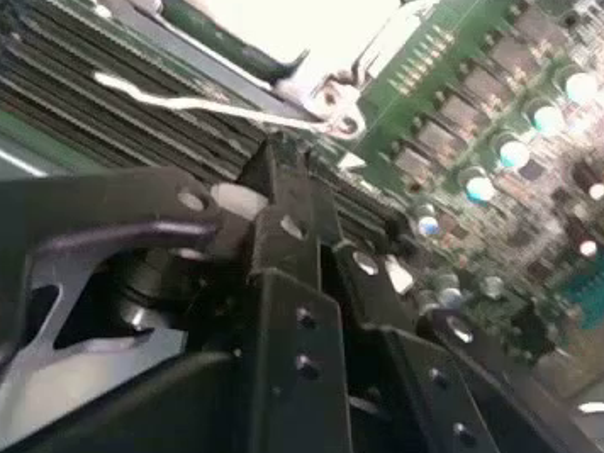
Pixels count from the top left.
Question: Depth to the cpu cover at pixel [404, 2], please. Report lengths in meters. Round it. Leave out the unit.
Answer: 0.19

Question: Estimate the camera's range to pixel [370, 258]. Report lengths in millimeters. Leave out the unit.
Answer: 129

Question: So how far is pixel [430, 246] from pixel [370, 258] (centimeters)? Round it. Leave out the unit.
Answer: 11

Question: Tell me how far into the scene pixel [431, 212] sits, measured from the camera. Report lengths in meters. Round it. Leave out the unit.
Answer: 0.23

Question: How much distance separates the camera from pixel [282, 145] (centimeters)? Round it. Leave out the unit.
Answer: 15

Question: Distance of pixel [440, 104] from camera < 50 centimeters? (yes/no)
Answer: yes

